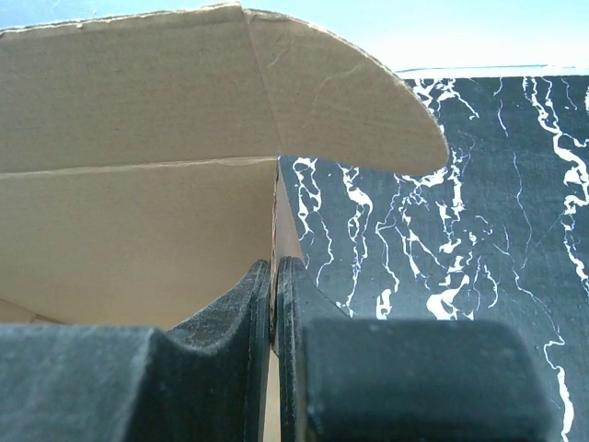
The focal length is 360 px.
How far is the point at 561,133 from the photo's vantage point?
15.33 inches

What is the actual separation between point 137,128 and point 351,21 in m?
0.393

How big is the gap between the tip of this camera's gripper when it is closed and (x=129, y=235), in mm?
78

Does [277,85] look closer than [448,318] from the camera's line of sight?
Yes

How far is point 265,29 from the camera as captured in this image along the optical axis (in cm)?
9.3

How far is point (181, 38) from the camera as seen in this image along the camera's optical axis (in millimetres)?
96

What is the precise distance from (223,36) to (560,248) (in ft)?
1.209

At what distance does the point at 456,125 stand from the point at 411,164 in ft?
1.126

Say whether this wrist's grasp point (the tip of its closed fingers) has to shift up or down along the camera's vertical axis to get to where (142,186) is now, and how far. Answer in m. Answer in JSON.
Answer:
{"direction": "up", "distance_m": 0.032}

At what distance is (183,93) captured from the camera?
0.110 m

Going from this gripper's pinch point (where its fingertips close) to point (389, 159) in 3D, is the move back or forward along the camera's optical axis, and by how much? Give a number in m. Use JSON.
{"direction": "back", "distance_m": 0.031}

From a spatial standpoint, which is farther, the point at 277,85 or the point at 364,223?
the point at 364,223

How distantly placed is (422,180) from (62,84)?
34.9 cm

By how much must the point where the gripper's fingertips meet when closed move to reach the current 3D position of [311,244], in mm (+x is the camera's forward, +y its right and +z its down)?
(225, 25, 4)

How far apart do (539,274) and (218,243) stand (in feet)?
1.007

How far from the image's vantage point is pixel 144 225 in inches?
6.52

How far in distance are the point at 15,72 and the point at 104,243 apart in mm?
95

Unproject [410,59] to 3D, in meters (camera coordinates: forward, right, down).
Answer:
(0.464, 0.149, -0.213)

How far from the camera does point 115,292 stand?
0.776 ft

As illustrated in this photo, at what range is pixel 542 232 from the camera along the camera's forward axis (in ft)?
1.135

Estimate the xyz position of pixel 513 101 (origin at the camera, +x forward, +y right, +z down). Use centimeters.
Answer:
(41.7, 25.4, -14.3)

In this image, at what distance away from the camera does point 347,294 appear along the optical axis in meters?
0.347

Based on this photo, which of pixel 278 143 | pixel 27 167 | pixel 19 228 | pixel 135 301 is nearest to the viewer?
pixel 278 143

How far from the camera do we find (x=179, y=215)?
15.8 cm

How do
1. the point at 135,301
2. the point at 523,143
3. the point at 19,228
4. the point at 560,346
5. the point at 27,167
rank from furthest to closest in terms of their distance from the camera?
the point at 523,143
the point at 560,346
the point at 135,301
the point at 19,228
the point at 27,167

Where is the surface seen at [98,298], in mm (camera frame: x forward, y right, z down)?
(248, -135, 51)

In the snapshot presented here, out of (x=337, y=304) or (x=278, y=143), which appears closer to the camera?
(x=278, y=143)
